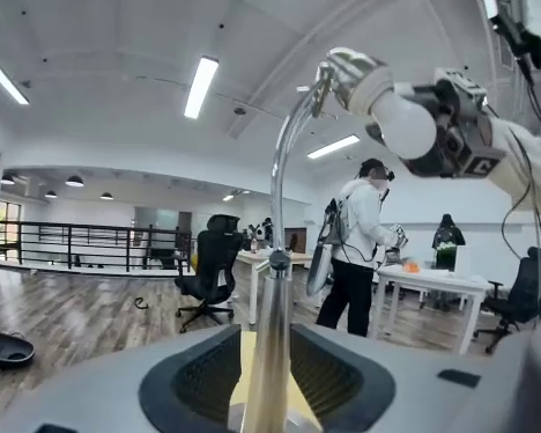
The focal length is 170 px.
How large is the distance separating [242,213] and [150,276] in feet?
10.713

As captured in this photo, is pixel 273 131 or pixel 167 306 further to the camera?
pixel 273 131

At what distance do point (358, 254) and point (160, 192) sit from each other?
18.594ft

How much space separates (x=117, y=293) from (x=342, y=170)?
559.5 centimetres

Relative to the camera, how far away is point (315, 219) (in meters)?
5.383

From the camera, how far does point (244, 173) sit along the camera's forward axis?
13.969ft

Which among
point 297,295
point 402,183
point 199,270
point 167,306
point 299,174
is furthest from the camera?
point 299,174

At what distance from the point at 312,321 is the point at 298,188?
389.6 cm

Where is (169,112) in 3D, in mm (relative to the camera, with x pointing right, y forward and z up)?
(-2070, 3120, 2219)

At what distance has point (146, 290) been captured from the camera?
88.09 inches

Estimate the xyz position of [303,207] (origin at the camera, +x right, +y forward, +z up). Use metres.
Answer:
(1.103, 5.828, 0.298)

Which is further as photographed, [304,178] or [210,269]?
[304,178]

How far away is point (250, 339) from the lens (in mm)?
383

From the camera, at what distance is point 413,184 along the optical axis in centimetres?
320.2

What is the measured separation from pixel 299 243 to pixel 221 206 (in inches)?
111.16

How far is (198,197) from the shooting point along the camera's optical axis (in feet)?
16.920

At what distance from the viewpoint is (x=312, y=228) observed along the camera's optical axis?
5.427 m

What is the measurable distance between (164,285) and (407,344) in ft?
11.672

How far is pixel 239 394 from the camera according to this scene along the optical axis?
0.685 feet

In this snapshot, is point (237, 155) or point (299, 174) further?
point (299, 174)

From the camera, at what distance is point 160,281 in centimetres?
275.4

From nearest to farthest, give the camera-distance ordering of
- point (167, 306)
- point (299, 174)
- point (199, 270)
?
point (199, 270), point (167, 306), point (299, 174)

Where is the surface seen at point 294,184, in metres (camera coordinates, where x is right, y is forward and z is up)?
(0.688, 5.069, 0.931)
